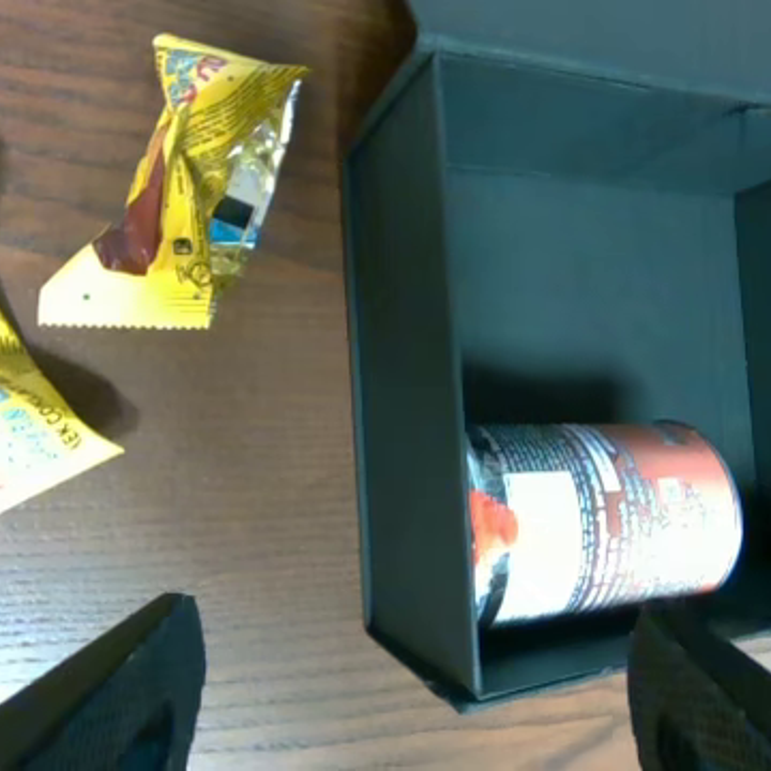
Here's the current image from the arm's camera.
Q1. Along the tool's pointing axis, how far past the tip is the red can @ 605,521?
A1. about 103 millimeters

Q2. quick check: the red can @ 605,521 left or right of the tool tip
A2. right

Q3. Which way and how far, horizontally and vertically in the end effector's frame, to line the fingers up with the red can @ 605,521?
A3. 60 millimeters right, 59 millimeters down

